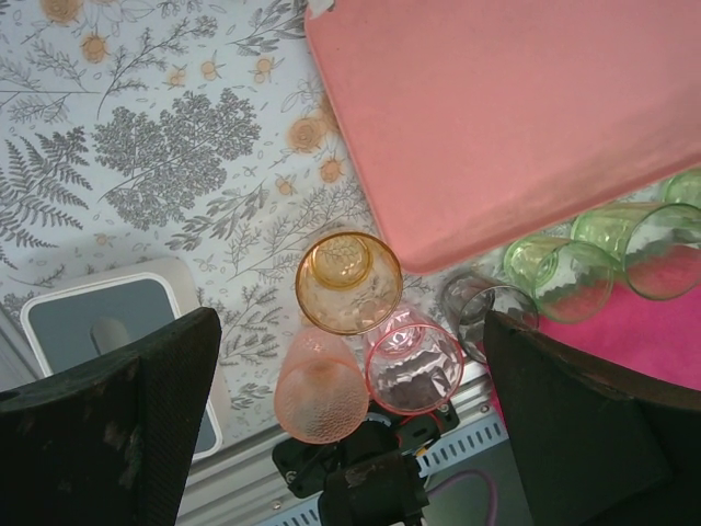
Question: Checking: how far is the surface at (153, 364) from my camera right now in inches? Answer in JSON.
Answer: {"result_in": 3.9}

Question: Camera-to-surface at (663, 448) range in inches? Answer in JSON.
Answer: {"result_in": 2.5}

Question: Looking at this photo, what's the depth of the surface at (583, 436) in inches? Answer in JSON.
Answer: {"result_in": 3.3}

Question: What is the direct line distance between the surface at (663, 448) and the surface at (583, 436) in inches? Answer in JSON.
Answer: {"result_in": 0.9}

